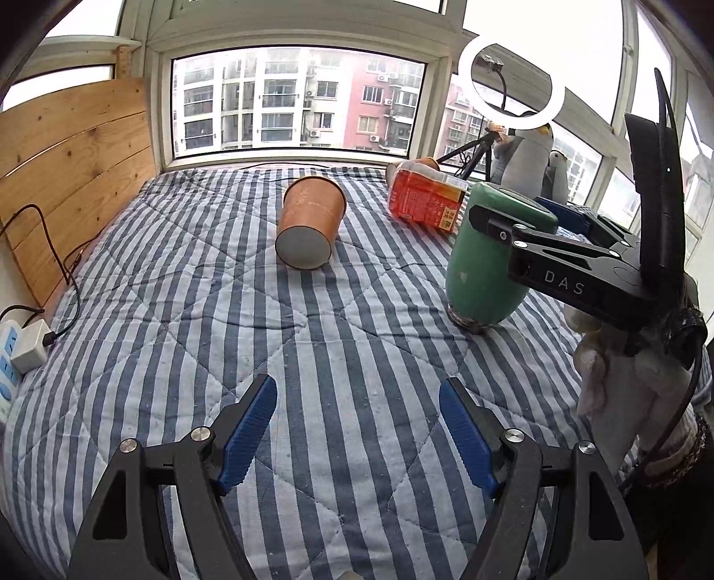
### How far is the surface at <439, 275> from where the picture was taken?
approximately 11in

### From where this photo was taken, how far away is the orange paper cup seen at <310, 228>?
approximately 9in

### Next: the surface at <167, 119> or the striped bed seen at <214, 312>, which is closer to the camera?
the striped bed seen at <214, 312>

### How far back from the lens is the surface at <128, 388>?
approximately 5in

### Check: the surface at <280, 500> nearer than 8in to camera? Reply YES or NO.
YES

